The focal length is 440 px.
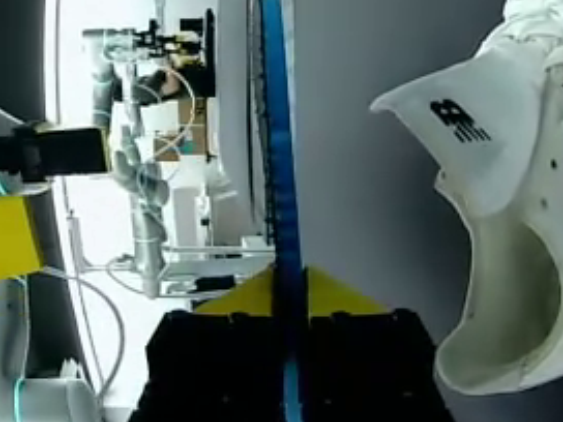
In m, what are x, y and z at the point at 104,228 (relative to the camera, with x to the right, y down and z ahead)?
(-2.014, 0.273, 4.719)

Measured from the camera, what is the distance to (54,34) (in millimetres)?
4043

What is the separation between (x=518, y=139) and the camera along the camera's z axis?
150mm

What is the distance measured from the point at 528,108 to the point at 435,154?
53 millimetres

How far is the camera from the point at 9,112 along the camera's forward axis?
4223mm

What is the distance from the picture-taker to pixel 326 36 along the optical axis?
26.19 inches

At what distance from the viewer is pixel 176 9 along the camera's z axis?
375.4 centimetres

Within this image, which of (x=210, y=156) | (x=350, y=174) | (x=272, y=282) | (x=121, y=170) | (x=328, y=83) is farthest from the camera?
(x=210, y=156)

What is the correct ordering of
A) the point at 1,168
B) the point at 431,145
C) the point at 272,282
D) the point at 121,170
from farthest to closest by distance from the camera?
the point at 121,170 > the point at 1,168 > the point at 431,145 > the point at 272,282

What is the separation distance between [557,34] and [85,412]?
0.571m

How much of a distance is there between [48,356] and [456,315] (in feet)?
19.900

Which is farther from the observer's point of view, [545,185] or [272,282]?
[545,185]

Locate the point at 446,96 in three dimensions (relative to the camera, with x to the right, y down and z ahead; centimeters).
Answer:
(6.1, -4.0, 14.7)

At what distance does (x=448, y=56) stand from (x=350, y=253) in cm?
37.3

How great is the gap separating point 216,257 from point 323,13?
6.251 feet

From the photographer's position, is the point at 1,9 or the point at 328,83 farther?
the point at 1,9

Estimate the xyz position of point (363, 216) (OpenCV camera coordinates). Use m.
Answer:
(0.114, 0.009, 0.608)

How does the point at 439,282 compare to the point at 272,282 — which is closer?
the point at 272,282

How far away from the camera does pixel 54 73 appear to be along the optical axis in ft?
13.750

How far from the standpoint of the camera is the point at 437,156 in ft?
0.467

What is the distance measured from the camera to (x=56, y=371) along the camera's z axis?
16.186 feet

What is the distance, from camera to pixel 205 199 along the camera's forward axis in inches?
184.14

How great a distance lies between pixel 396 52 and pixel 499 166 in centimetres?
35.0
